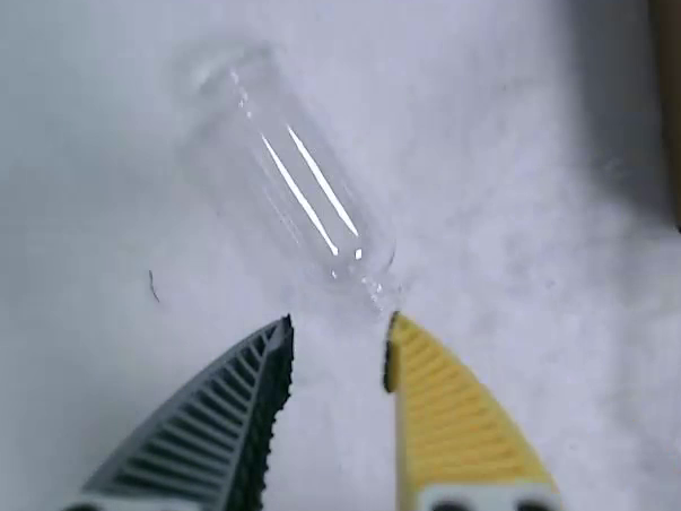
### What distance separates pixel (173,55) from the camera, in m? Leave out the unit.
0.231

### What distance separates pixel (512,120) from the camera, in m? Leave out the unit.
0.216

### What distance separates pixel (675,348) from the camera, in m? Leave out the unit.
0.218

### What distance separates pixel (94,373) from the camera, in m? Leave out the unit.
0.256

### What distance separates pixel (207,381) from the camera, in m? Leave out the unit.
0.104

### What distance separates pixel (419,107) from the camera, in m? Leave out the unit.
0.220

